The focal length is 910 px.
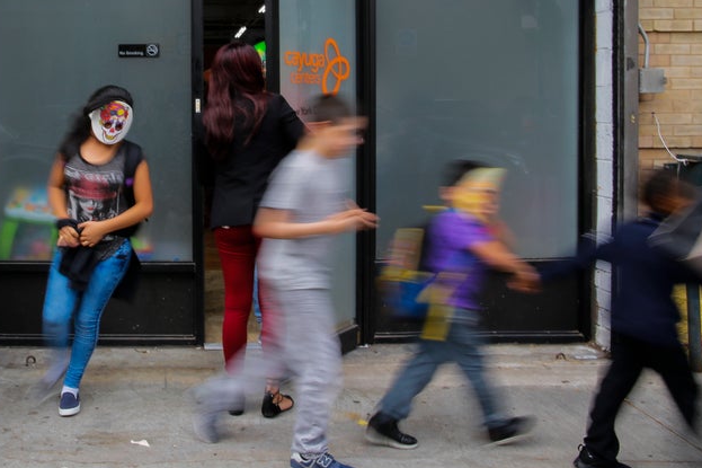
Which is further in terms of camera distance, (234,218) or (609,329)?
(609,329)

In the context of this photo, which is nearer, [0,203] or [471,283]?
[471,283]

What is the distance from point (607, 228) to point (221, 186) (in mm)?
2650

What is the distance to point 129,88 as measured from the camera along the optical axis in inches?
225

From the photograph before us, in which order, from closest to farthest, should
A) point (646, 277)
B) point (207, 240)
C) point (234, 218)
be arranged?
point (646, 277) < point (234, 218) < point (207, 240)

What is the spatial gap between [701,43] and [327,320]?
3.46m

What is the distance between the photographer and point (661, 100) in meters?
5.78

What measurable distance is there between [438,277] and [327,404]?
2.36ft

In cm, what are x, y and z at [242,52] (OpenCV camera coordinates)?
(-51, -86, 431)

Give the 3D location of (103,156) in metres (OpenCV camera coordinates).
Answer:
(-1.22, -0.38, 4.48)

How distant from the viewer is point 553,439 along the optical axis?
443 cm

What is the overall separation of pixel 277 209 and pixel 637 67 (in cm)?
298

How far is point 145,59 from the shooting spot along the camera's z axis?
571 cm

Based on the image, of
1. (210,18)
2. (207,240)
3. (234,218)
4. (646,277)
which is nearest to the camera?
(646,277)

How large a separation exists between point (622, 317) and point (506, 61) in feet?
8.76

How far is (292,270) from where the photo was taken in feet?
12.1

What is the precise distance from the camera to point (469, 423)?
462 centimetres

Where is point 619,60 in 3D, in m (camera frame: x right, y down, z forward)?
(1.66, -1.07, 5.62)

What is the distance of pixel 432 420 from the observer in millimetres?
4660

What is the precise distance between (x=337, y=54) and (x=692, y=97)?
228 centimetres

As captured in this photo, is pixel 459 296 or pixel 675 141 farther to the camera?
pixel 675 141

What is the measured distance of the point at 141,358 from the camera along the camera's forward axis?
5.65 meters

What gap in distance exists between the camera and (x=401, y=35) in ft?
19.2
